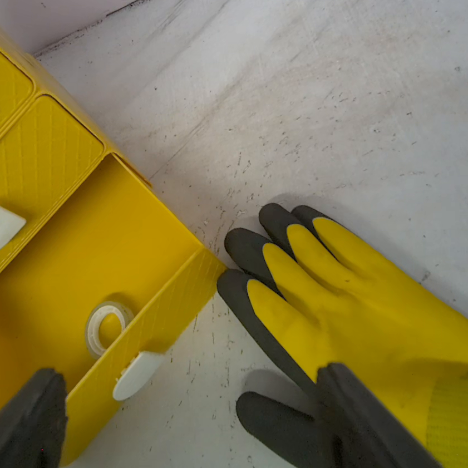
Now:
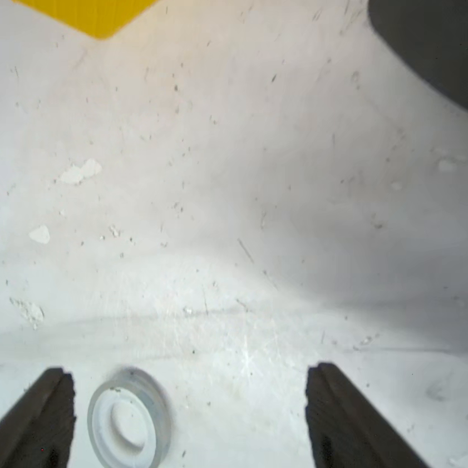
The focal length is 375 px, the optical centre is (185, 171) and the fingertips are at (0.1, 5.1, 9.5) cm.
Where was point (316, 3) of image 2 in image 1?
[211, 407]
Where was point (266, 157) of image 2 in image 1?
out of view
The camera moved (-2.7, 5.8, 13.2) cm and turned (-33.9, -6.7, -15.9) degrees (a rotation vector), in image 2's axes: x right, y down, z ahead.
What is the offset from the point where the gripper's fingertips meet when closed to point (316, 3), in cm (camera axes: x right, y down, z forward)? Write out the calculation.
Match in image 1: (211, 407)
Lens distortion: small, but non-square pixels can throw off triangulation
Estimated depth ≈ 16.7 cm
Right of the camera ≈ 5.8 cm
Down from the camera ≈ -7.0 cm
From the fingertips = (right, down, depth) − fingertips = (5.8, -7.0, 16.7) − (0.1, 5.1, 9.5) = (5.7, -12.1, 7.2) cm
Between the fingers? no
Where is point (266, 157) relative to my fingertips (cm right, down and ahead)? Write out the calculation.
Match in image 1: out of view, so can't triangulate
Estimated depth ≈ 17.4 cm
Right of the camera = (x − centre x) × depth ÷ focal length = (266 − 185) × 17.4 ÷ 375 = 3.8 cm
Down from the camera = (y − centre y) × depth ÷ focal length = (157 − 171) × 17.4 ÷ 375 = -0.6 cm
From the fingertips = (right, down, depth) − fingertips = (3.8, -0.6, 17.4) − (0.1, 5.1, 9.5) = (3.7, -5.7, 7.9) cm
Between the fingers? no
